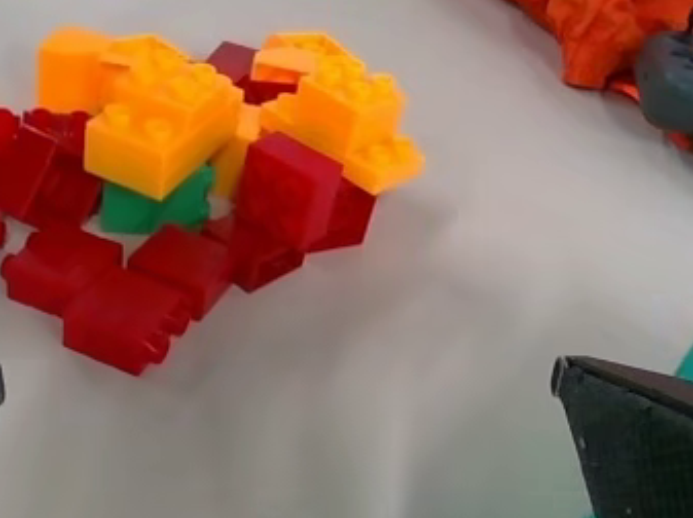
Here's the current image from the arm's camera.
distance from camera to the yellow-orange brick located at <159, 128> ... 10.3 in
the green block located at <157, 204> camera distance ... 11.1 in
the point at <200, 212> or the point at <611, 93> farther away ... the point at <611, 93>
real distance the yellow-orange brick located at <159, 128> to the green block located at <157, 204> ... 1.3 in
sensor-to-point at <175, 475> distance ... 8.5 in
farther object (the point at <611, 451> | the point at <381, 424>) ... the point at <381, 424>
3D dist the point at <646, 95> to the point at <175, 475> ... 14.5 in
the point at <646, 95> depth value ... 18.9 in
